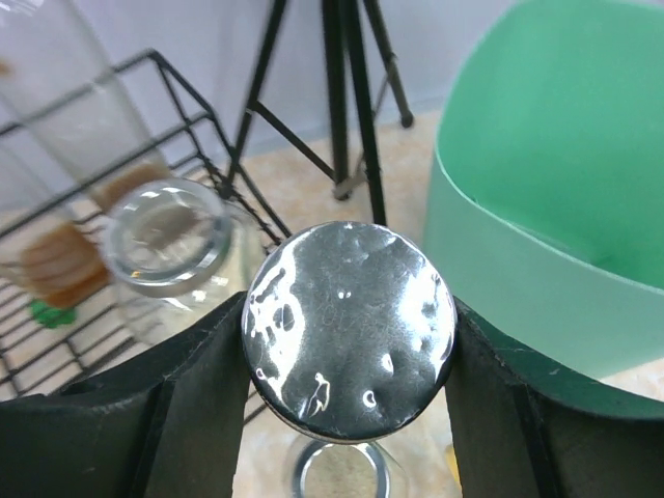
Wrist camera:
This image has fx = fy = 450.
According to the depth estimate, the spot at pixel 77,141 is 25.7 cm from the camera.
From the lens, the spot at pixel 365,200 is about 54.0 cm away.
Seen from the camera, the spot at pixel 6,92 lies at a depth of 21.9 cm.
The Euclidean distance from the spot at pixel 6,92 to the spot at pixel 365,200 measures 37.8 cm.
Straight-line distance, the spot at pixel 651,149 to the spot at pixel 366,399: 37.4 cm.
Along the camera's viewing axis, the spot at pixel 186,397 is 8.4 cm out.
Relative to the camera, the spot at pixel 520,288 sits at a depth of 25.5 cm.
